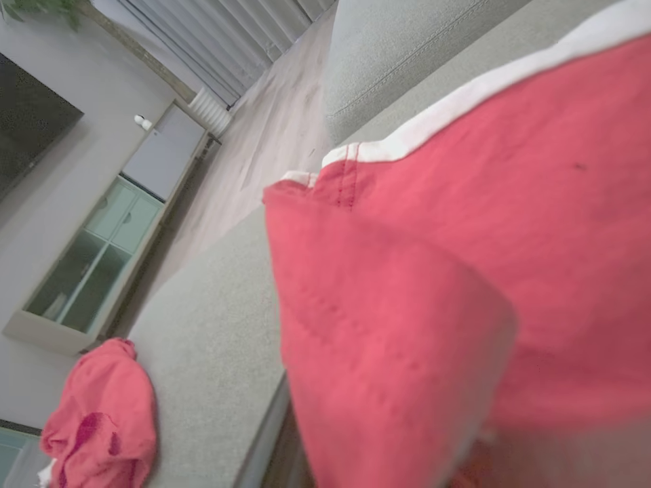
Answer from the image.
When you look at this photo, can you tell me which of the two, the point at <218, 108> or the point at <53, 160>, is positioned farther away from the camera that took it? point at <218, 108>
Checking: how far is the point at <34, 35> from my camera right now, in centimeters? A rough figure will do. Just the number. 255
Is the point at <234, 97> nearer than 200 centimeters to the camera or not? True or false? false
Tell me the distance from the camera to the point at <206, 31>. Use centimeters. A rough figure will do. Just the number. 345
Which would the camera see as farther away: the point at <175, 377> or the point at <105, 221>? point at <105, 221>
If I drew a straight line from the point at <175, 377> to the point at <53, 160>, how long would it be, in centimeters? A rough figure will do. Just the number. 272
